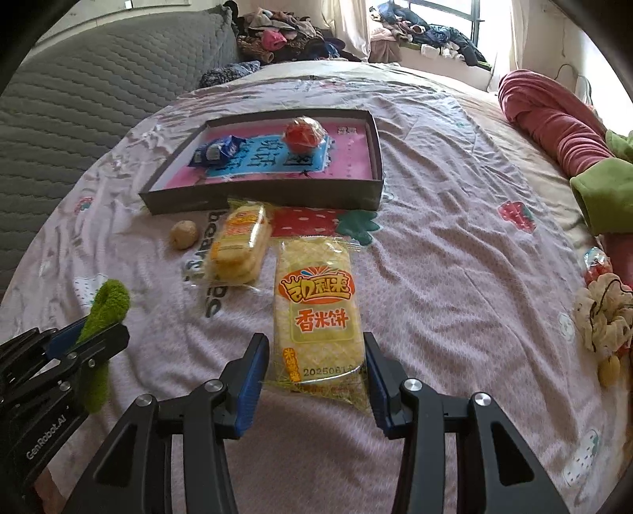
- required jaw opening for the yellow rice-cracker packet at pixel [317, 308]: 3.8 centimetres
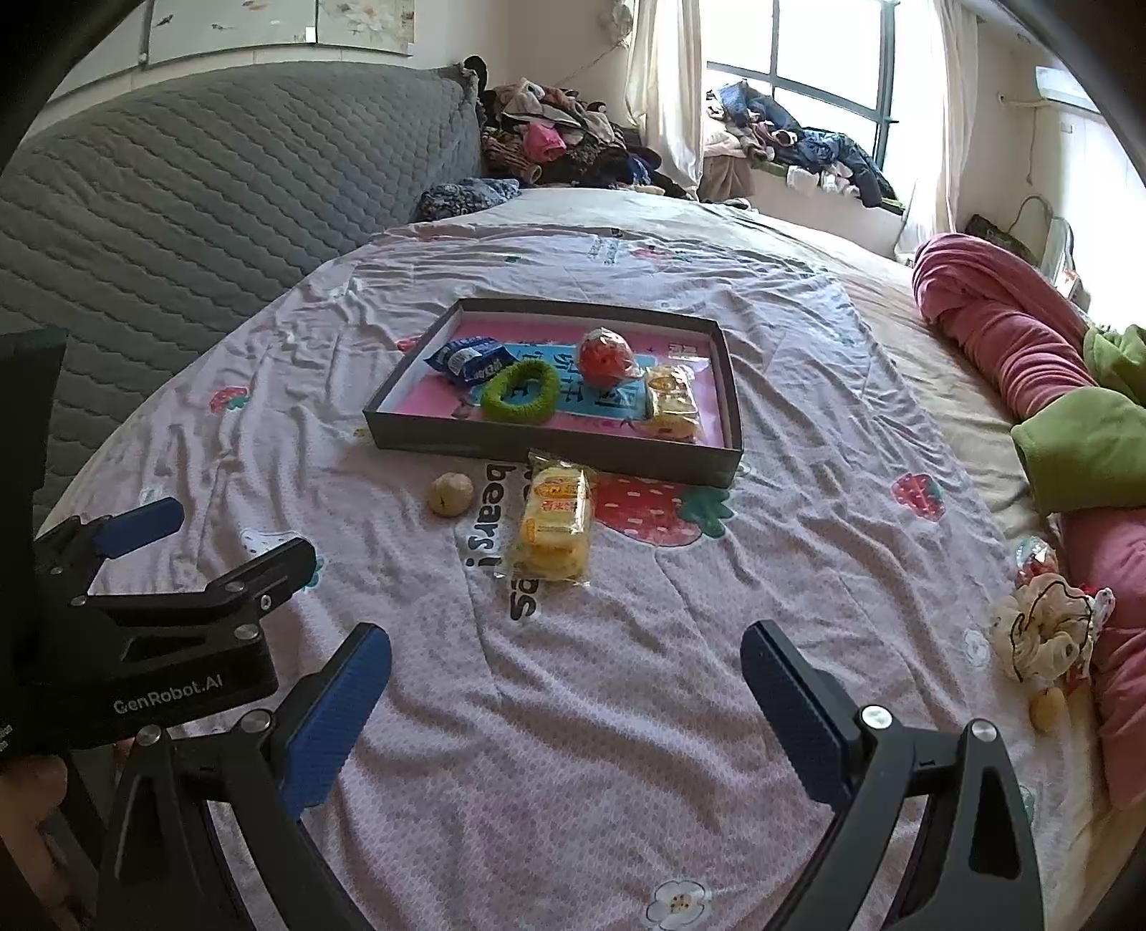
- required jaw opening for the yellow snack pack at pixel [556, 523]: 4.2 centimetres
